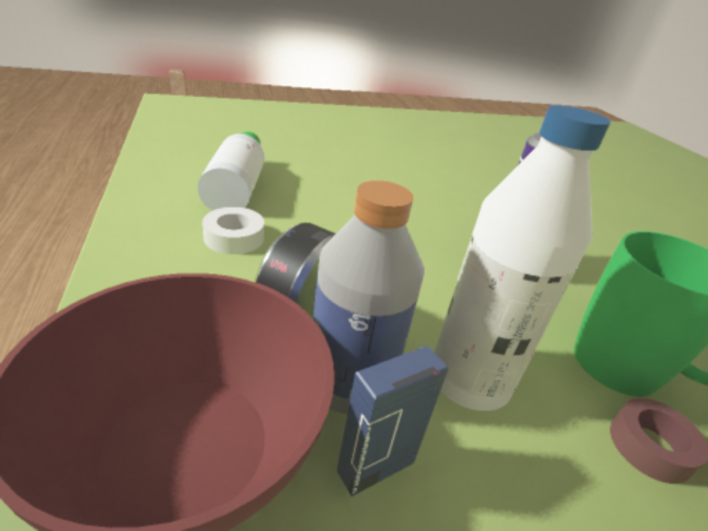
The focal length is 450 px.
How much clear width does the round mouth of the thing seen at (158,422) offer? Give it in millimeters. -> 147 mm.
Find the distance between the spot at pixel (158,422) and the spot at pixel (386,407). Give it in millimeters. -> 142 mm.
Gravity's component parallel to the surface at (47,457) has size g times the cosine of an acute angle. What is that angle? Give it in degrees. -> 31 deg.
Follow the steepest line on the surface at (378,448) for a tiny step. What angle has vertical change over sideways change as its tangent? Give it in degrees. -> 90 deg.
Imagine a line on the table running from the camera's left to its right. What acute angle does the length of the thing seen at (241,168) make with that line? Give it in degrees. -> 89 deg.
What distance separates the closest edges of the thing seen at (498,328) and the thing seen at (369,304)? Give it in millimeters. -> 29 mm.
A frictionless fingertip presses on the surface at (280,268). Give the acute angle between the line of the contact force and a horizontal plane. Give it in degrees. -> 44 deg.
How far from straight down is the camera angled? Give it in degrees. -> 55 deg.
